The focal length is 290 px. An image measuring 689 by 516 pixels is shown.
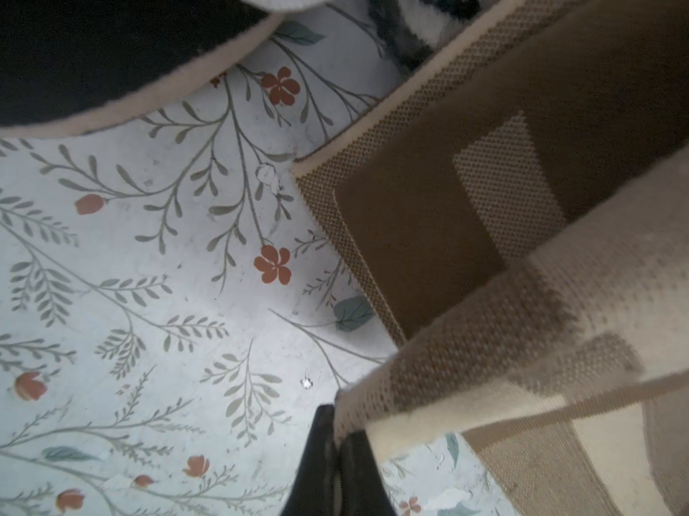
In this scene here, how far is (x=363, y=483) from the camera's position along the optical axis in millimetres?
62

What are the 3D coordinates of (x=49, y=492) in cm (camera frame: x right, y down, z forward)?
(-13.8, 10.3, 13.5)

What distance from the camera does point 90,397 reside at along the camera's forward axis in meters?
0.13

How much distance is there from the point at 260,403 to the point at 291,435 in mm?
24

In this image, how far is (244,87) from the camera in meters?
0.12

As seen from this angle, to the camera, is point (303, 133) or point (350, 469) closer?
point (350, 469)

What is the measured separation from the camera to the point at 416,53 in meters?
0.11

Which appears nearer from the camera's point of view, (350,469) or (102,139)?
(350,469)

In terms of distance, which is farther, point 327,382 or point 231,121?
point 327,382

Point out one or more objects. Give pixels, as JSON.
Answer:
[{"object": "scarf", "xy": [420, 233]}]

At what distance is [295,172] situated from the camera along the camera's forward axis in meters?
0.13

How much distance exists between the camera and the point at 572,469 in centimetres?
17.6

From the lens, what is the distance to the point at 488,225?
0.13 metres

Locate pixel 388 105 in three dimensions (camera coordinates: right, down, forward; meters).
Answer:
(0.018, -0.059, 0.118)

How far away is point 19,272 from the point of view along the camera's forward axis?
0.393 ft

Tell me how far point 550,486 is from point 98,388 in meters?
0.26

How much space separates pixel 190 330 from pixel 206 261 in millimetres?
32
